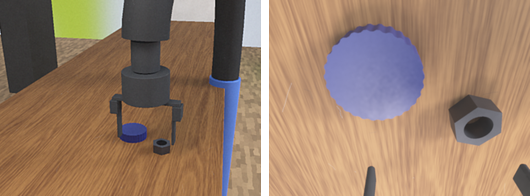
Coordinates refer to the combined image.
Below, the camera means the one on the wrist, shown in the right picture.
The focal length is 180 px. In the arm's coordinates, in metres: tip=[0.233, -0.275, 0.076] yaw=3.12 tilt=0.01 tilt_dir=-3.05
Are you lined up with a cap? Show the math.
Cap: pixel (374, 72)
Spot straight below the gripper: (435, 137)
Gap right in the picture ≈ -0.046 m
Gap up in the picture ≈ 0.068 m
Picture right, in the arm's axes = (cos(yaw), sin(yaw)) = (cos(3.12), sin(3.12)) = (-1.000, 0.022)
Picture up, in the arm's axes = (-sin(yaw), cos(yaw)) = (-0.022, -1.000)
Move = gap right × picture right + gap up × picture up = -0.046 × (-1.000, 0.022) + 0.068 × (-0.022, -1.000) = (0.045, -0.069) m
New position = tip + move = (0.233, -0.275) + (0.045, -0.069) = (0.278, -0.344) m
Distance to move = √(0.045² + (-0.069)²) = 0.082 m
Lined up (within 0.02 m)? 0.082 ≥ 0.02, so no
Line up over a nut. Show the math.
Nut: pixel (478, 127)
Spot straight below the gripper: (435, 137)
Gap right in the picture ≈ 0.030 m
Gap up in the picture ≈ 0.017 m
Picture right, in the arm's axes = (cos(yaw), sin(yaw)) = (cos(3.12), sin(3.12)) = (-1.000, 0.022)
Picture up, in the arm's axes = (-sin(yaw), cos(yaw)) = (-0.022, -1.000)
Move = gap right × picture right + gap up × picture up = 0.030 × (-1.000, 0.022) + 0.017 × (-0.022, -1.000) = (-0.030, -0.016) m
New position = tip + move = (0.233, -0.275) + (-0.030, -0.016) = (0.203, -0.291) m
Distance to move = √((-0.030)² + (-0.016)²) = 0.034 m
Already lined up (within 0.02 m)? 0.034 ≥ 0.02, so no
